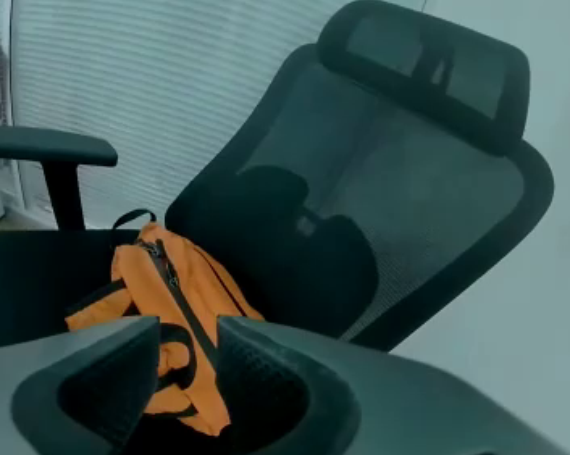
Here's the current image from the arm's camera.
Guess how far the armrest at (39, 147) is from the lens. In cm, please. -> The camera is separated from the armrest at (39, 147) by 22.3 centimetres.
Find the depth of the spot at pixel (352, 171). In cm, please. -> In this image, the depth of the spot at pixel (352, 171) is roughly 41.3 centimetres.
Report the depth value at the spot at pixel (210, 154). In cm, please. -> From the lens, the spot at pixel (210, 154) is about 66.9 centimetres away.
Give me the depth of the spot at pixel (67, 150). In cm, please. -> Measured from the camera, the spot at pixel (67, 150) is 26.2 centimetres away.
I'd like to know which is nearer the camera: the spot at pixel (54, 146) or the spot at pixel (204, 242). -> Between the spot at pixel (204, 242) and the spot at pixel (54, 146), the nearer to the camera turns out to be the spot at pixel (54, 146).
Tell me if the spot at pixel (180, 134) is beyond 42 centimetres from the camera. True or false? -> True
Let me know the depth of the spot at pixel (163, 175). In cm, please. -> Measured from the camera, the spot at pixel (163, 175) is 68.5 centimetres away.
